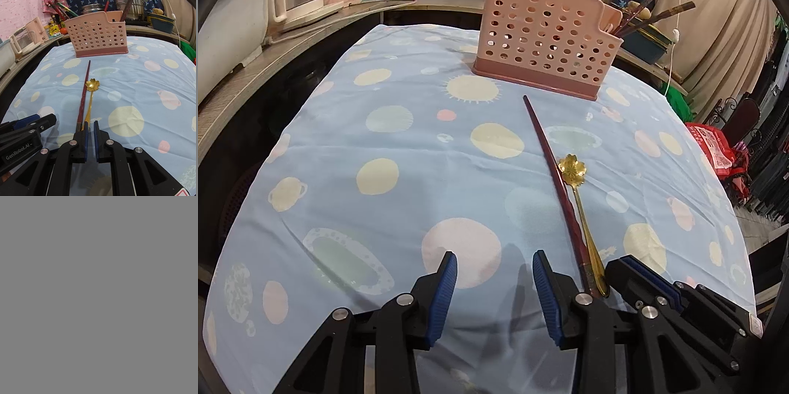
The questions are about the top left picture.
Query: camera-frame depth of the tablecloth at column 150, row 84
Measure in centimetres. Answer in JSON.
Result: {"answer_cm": 16.6}
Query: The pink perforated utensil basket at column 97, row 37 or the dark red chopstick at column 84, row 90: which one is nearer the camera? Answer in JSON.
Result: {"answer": "dark red chopstick"}
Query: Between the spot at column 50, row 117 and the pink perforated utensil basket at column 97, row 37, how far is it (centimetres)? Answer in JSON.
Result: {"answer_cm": 25.4}
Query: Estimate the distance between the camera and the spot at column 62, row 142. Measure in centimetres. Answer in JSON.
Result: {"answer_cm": 12.3}
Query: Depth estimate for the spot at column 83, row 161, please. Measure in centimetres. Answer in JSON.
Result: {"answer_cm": 6.2}
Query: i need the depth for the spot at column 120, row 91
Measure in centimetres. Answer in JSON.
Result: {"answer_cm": 16.8}
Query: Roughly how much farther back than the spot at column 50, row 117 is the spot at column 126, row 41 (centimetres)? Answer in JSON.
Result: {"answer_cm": 12.3}
